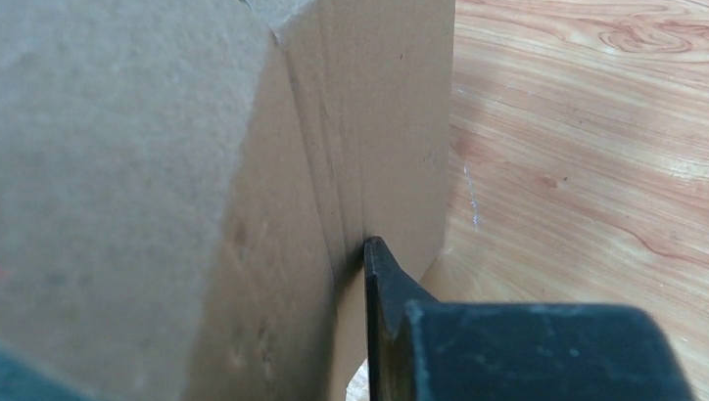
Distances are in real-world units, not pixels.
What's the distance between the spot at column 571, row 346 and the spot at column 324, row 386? 3.4 inches
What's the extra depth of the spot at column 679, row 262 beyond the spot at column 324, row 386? 3.5 inches
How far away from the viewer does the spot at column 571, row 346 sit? 1.3 inches
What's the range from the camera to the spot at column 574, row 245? 8.5 inches
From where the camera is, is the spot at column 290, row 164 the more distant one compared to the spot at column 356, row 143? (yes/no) No
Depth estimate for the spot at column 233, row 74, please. 2.5 inches
